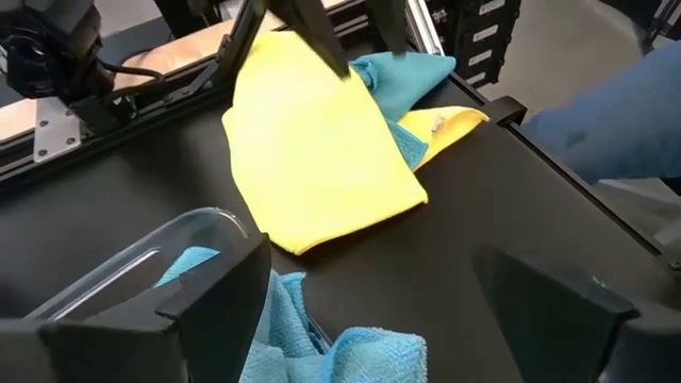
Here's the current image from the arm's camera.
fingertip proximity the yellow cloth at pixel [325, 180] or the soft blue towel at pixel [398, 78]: The yellow cloth.
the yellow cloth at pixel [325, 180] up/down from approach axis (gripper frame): 1.5 inches down.
